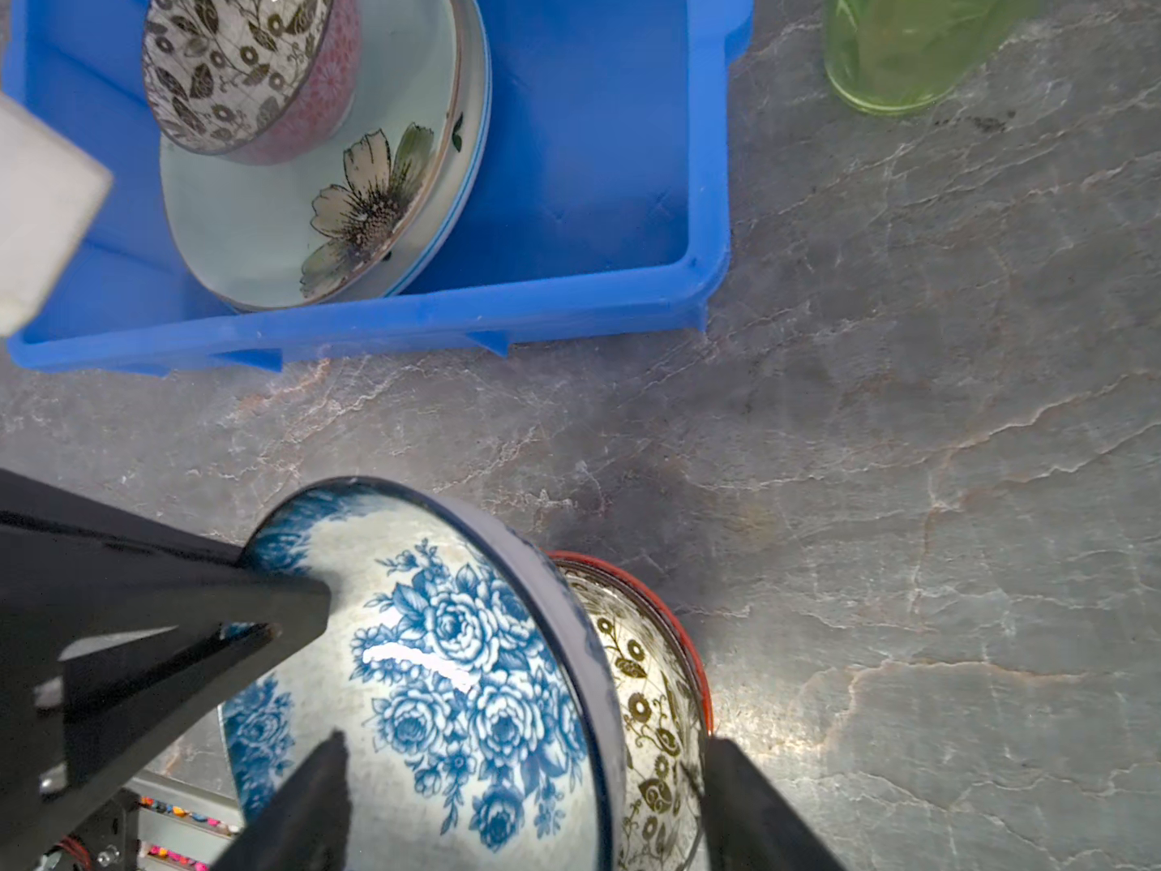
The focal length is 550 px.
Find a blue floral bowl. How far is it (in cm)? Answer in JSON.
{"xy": [454, 667], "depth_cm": 16.5}
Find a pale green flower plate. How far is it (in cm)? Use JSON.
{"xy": [330, 225], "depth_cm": 29.3}
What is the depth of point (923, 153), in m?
0.235
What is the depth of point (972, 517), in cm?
22.8
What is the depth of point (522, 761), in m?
0.152
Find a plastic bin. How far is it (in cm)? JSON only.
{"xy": [589, 245], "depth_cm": 27.8}
